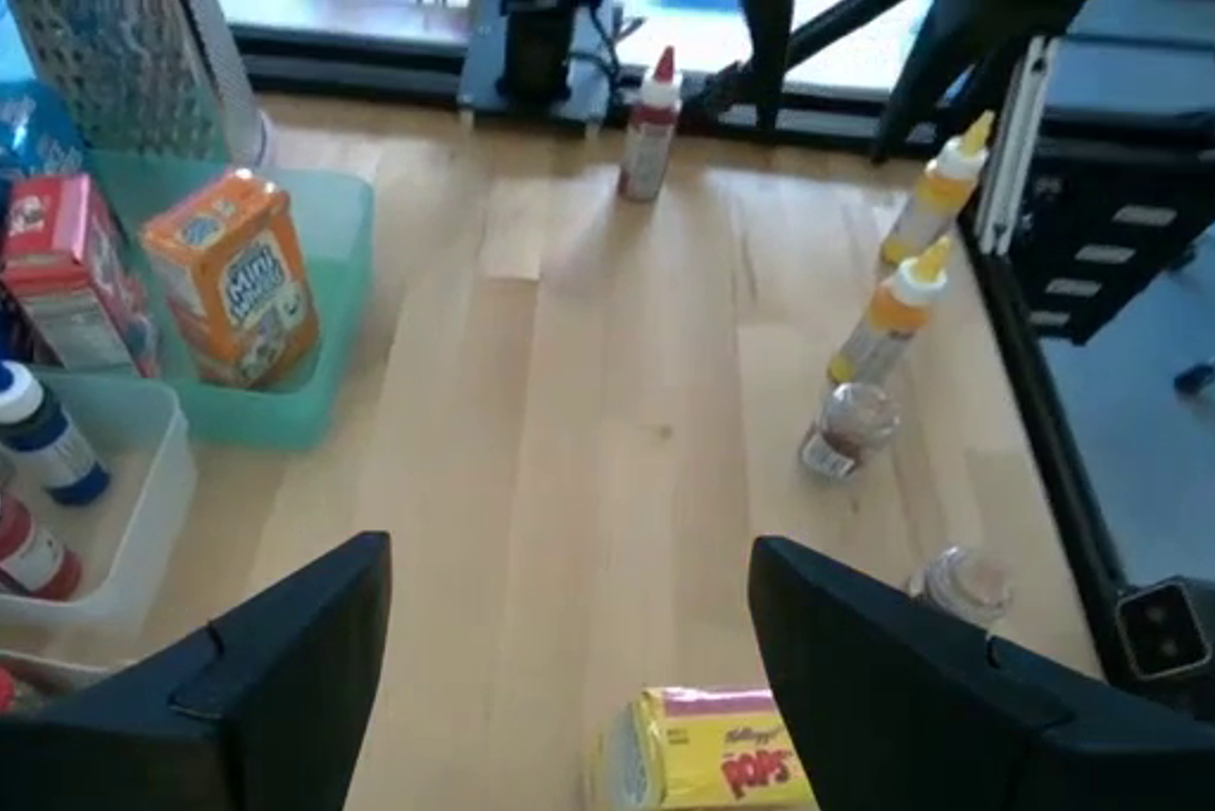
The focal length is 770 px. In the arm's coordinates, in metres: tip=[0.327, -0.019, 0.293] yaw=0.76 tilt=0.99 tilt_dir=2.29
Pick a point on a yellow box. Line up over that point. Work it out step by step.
Yellow box: pixel (693, 762)
Spot straight below the gripper: below the image
Gap right in the image ≈ 0.068 m
Gap up in the image ≈ 0.016 m
Image right, in the arm's axes = (cos(yaw), sin(yaw)) = (cos(0.76), sin(0.76)) = (0.725, 0.689)
Image up, in the arm's axes = (-sin(yaw), cos(yaw)) = (-0.689, 0.725)
Move = gap right × image right + gap up × image up = 0.068 × (0.725, 0.689) + 0.016 × (-0.689, 0.725) = (0.038, 0.058) m
Target = tip + move = (0.327, -0.019) + (0.038, 0.058) = (0.365, 0.039) m
Distance to move = √(0.038² + 0.058²) = 0.069 m
Lined up before the move (within 0.02 m)? 0.069 ≥ 0.02, so no
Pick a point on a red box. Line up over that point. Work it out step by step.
Red box: pixel (65, 274)
Spot straight below the gripper: below the image
Gap right in the image ≈ -0.216 m
Gap up in the image ≈ 0.243 m
Image right, in the arm's axes = (cos(yaw), sin(yaw)) = (cos(0.76), sin(0.76)) = (0.725, 0.689)
Image up, in the arm's axes = (-sin(yaw), cos(yaw)) = (-0.689, 0.725)
Move = gap right × image right + gap up × image up = -0.216 × (0.725, 0.689) + 0.243 × (-0.689, 0.725) = (-0.324, 0.027) m
Target = tip + move = (0.327, -0.019) + (-0.324, 0.027) = (0.003, 0.008) m
Distance to move = √((-0.324)² + 0.027²) = 0.325 m
Lined up before the move (within 0.02 m)? 0.325 ≥ 0.02, so no
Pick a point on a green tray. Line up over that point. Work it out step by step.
Green tray: pixel (277, 417)
Spot straight below the gripper: below the image
Gap right in the image ≈ -0.119 m
Gap up in the image ≈ 0.217 m
Image right, in the arm's axes = (cos(yaw), sin(yaw)) = (cos(0.76), sin(0.76)) = (0.725, 0.689)
Image up, in the arm's axes = (-sin(yaw), cos(yaw)) = (-0.689, 0.725)
Move = gap right × image right + gap up × image up = -0.119 × (0.725, 0.689) + 0.217 × (-0.689, 0.725) = (-0.236, 0.075) m
Target = tip + move = (0.327, -0.019) + (-0.236, 0.075) = (0.091, 0.056) m
Distance to move = √((-0.236)² + 0.075²) = 0.248 m
Lined up before the move (within 0.02 m)? 0.248 ≥ 0.02, so no
